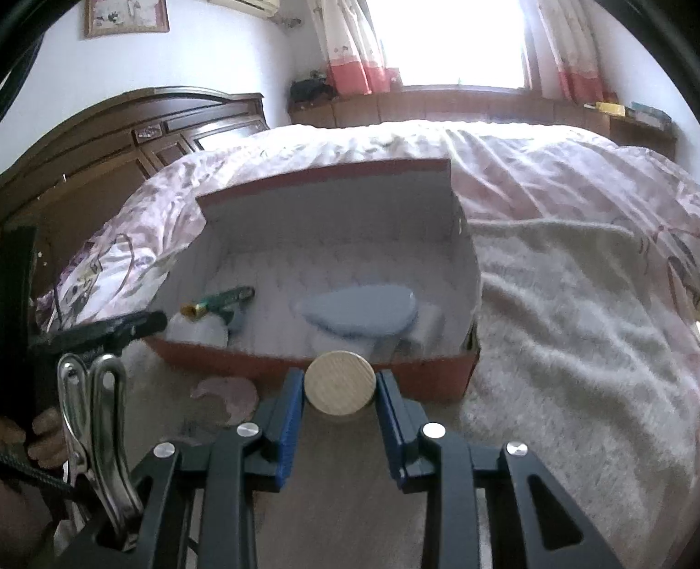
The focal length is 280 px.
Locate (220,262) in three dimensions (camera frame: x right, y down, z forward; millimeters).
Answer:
(-164, -29, 331)

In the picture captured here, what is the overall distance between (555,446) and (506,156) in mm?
439

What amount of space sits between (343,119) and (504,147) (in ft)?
6.827

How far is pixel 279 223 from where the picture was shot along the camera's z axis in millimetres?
296

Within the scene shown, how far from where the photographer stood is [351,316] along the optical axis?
178mm

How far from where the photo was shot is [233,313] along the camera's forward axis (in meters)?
0.223

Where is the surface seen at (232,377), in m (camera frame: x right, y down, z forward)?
(-0.093, 0.073, 0.200)

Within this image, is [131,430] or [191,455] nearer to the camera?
[191,455]

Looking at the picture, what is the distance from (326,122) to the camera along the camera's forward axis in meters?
2.156

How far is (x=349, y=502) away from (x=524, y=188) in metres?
0.387

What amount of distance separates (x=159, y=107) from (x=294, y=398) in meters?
1.545

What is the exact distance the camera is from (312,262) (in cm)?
29.0

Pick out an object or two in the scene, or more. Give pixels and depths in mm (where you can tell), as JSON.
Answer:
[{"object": "dark headboard", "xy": [118, 143]}, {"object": "round wooden disc", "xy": [340, 389], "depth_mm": 112}]

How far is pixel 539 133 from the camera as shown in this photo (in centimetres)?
84.9

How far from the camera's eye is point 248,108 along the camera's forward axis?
160.4 centimetres

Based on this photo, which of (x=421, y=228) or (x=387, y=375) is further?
(x=421, y=228)

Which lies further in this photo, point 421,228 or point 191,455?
point 421,228

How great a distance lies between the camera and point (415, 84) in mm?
2153
